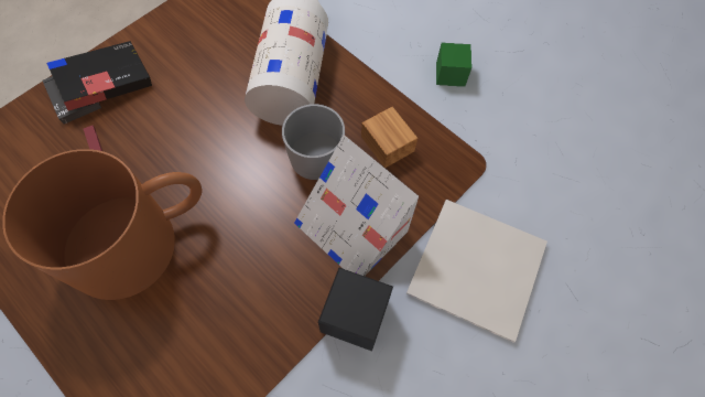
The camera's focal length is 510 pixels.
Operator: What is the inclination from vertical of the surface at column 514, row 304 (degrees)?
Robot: About 90°
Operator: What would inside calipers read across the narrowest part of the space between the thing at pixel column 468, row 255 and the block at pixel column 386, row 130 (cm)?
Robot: About 6 centimetres
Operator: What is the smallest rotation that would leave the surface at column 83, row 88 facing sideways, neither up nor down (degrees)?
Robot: About 80°
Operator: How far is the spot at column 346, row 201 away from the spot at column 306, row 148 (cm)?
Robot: About 9 centimetres
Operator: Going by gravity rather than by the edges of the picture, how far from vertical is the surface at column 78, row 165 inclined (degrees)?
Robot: About 0°
